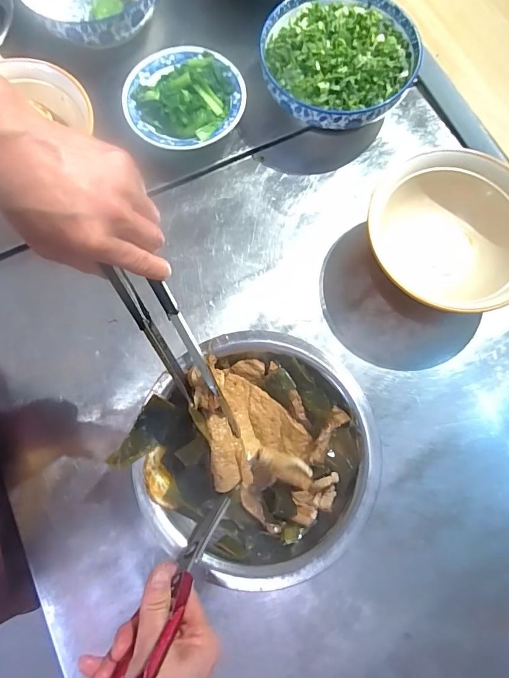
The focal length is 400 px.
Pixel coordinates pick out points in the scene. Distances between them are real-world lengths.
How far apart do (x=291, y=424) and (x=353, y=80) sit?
46.5 centimetres

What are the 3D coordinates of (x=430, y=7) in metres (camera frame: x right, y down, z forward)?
(0.277, -0.521, 0.621)

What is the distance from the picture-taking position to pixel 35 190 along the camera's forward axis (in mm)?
246

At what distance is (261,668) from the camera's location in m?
0.427

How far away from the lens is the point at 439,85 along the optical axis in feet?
1.923

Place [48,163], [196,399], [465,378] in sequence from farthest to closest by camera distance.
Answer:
[465,378] → [196,399] → [48,163]

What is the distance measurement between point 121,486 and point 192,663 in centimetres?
23.3

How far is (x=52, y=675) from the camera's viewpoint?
45.16 inches

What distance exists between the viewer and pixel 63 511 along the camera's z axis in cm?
48.3

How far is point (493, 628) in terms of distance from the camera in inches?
17.47

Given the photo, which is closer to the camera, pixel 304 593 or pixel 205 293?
pixel 304 593

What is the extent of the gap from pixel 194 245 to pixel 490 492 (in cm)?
49.4

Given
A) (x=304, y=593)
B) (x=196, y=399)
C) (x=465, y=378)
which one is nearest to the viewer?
(x=196, y=399)

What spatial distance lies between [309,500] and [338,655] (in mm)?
170

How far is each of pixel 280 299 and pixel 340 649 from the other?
41.2 cm

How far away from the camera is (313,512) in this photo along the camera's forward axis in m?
0.438

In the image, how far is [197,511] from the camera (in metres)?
0.438

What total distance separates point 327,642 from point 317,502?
153 millimetres

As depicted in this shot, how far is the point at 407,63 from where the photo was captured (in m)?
0.551

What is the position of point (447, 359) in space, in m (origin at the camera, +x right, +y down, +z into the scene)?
(0.248, 0.027, 0.508)

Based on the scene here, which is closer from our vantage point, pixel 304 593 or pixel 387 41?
pixel 304 593

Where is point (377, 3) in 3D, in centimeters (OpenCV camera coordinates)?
(17.6, -47.6, 56.1)

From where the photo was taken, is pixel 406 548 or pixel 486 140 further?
pixel 486 140
